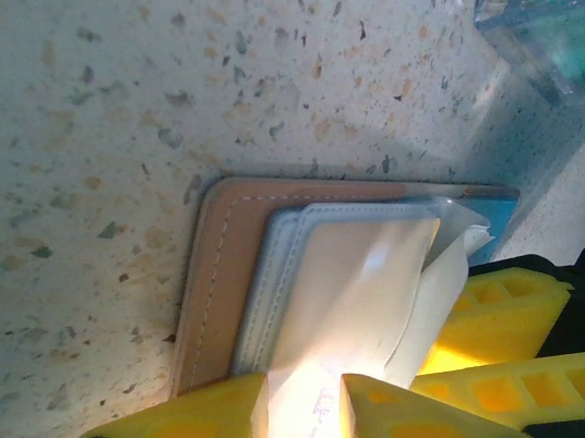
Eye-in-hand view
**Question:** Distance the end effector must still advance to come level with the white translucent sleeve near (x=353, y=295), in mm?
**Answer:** 19 millimeters more.

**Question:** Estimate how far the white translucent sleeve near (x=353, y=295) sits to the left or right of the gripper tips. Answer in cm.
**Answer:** Looks like 1.2 centimeters right.

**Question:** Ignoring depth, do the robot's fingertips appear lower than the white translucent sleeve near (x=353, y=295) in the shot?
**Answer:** Yes.

